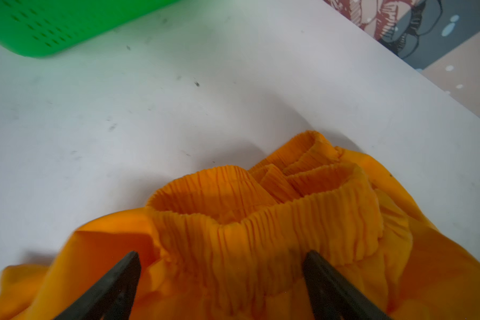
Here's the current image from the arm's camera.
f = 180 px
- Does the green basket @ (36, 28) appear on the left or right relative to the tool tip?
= left
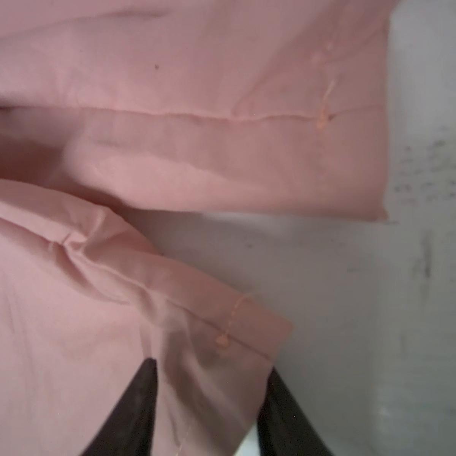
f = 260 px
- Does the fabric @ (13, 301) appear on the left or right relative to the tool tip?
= left
